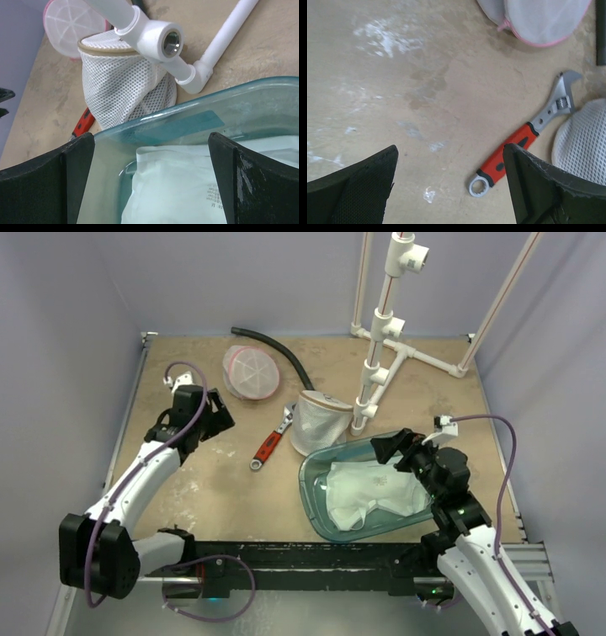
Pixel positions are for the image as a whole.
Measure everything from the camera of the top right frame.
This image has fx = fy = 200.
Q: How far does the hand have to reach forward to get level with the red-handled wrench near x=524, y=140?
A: 3.5 in.
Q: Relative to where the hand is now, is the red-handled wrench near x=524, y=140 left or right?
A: Right.
